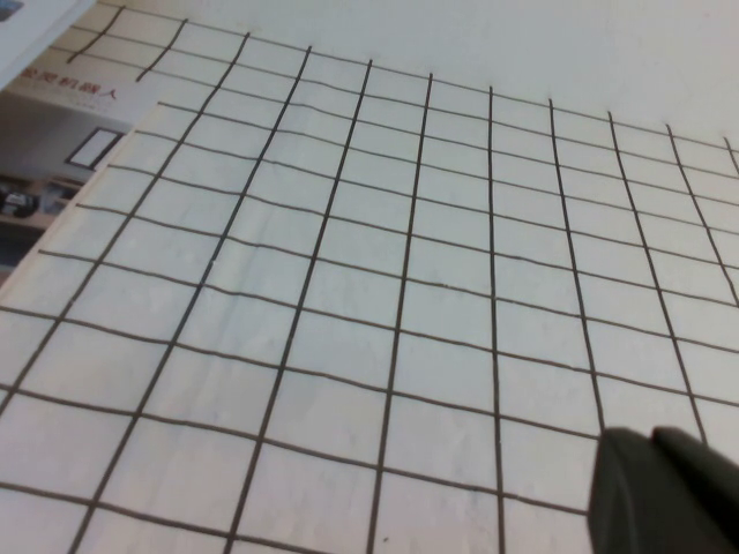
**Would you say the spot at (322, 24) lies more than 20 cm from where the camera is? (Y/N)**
Y.

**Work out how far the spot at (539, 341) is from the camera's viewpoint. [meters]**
~0.361 m.

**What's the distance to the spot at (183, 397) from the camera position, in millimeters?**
~287 mm.

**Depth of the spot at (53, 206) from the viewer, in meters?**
~0.354 m.

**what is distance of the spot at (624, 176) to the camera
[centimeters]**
~51.3 cm.

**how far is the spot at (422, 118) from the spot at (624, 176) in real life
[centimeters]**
~15.3 cm.

